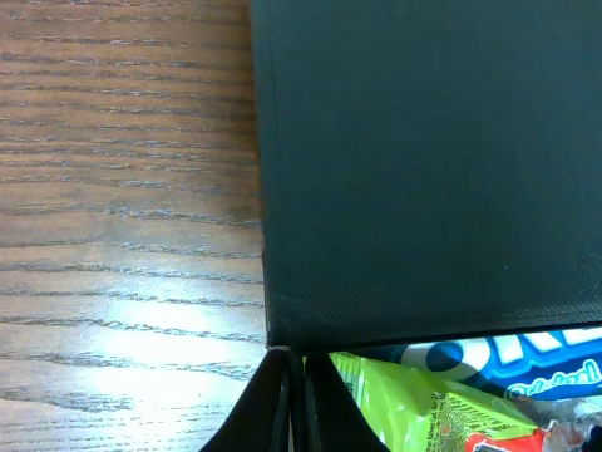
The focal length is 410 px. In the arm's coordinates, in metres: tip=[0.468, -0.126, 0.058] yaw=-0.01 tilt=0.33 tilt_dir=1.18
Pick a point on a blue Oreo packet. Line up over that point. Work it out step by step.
Blue Oreo packet: at (568, 363)
Spot straight below the gripper: (270, 286)
Error right in the image ≈ 0.092 m
Error up in the image ≈ -0.013 m
Image right, in the arm's axes = (cos(yaw), sin(yaw)) = (cos(-0.01), sin(-0.01)) = (1.000, -0.010)
Image up, in the arm's axes = (-sin(yaw), cos(yaw)) = (0.010, 1.000)
Move = error right × image right + error up × image up = 0.092 × (1.000, -0.010) + (-0.013) × (0.010, 1.000) = (0.092, -0.014) m
New position = tip + move = (0.468, -0.126) + (0.092, -0.014) = (0.560, -0.140) m
Length of the move = √(0.092² + (-0.014)²) = 0.093 m
Lined up before the move (within 0.02 m)? 0.093 ≥ 0.02, so no
